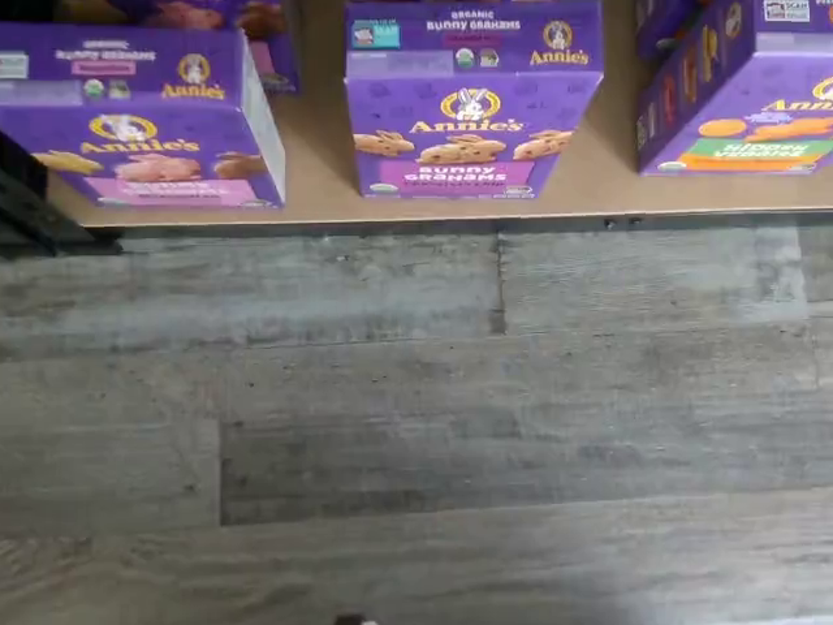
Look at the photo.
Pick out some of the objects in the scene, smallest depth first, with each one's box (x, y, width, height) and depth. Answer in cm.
- purple cracker box: [0, 22, 285, 186]; 41.9 cm
- purple cracker box: [345, 0, 259, 198]; 44.0 cm
- purple cracker box: [636, 0, 197, 176]; 46.6 cm

